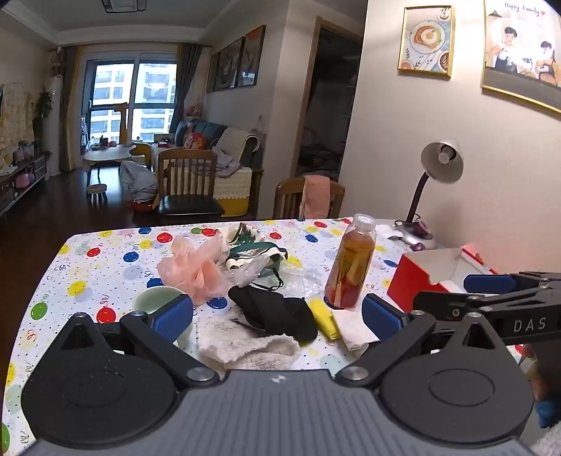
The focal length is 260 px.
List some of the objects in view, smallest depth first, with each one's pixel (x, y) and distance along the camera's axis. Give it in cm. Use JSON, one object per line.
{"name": "beige towel", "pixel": [226, 344], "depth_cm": 31.9}
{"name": "pink plastic bag", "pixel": [194, 271], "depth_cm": 39.7}
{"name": "yellow packet", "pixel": [323, 315], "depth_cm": 41.7}
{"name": "glass bottle", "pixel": [349, 269], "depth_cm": 44.3}
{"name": "clear plastic bag", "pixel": [299, 282], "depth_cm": 52.4}
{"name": "red and white box", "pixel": [445, 270], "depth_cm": 59.3}
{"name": "desk lamp", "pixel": [442, 161], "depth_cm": 63.4}
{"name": "wooden chair", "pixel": [288, 195], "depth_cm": 131.2}
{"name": "pink towel", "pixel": [315, 203], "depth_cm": 134.0}
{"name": "wooden chair", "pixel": [186, 177], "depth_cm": 180.1}
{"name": "framed picture", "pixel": [251, 51], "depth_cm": 223.4}
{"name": "framed picture", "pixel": [229, 58], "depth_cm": 278.2}
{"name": "framed picture", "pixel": [210, 84], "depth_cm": 354.1}
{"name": "wooden chair", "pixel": [141, 148], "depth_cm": 355.0}

